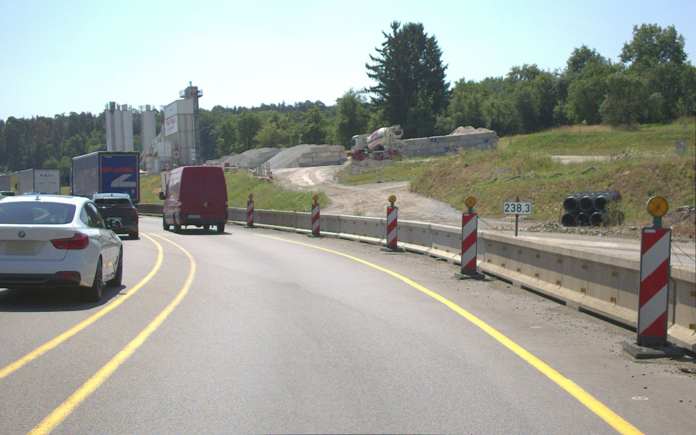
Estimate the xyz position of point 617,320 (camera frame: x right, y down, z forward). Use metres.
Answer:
(3.24, 1.28, 14.81)

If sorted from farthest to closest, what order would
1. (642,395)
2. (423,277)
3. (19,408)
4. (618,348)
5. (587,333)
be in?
1. (423,277)
2. (587,333)
3. (618,348)
4. (642,395)
5. (19,408)

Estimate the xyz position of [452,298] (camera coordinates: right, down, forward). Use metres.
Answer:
(1.55, 1.23, 18.06)

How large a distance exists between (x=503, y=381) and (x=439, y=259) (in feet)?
59.0

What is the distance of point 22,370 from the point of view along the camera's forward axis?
415 inches

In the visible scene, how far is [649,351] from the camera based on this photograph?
11488 millimetres

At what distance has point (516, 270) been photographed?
22.1 m

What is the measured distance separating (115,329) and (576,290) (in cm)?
670

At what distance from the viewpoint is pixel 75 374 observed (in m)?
10.3

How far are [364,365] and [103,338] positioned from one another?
3.21 m

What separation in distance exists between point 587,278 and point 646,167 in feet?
171

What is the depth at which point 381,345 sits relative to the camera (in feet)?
40.9

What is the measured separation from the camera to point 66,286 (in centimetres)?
1578

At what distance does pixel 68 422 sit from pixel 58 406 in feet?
1.96

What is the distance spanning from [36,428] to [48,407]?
822mm

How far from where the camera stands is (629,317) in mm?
14149

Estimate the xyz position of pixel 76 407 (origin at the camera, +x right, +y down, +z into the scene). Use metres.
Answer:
(-1.89, 1.36, 8.73)

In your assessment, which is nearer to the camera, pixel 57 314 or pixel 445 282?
pixel 57 314

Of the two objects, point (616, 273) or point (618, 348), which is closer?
point (618, 348)

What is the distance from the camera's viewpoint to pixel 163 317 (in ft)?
49.3

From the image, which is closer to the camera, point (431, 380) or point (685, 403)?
point (685, 403)

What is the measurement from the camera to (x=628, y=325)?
14.4 metres

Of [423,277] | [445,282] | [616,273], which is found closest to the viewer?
[616,273]
